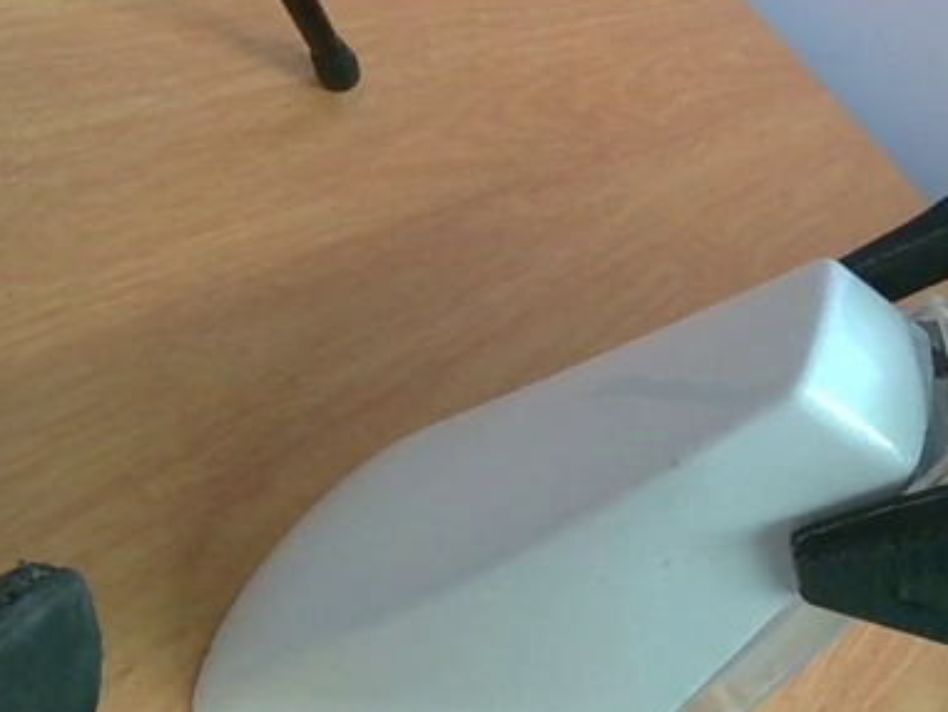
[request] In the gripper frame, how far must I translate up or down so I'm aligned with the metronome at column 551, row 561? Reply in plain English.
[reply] Move 5.2 cm down.
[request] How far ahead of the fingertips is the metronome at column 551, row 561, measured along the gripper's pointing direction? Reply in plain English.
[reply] Close to 6.6 cm.
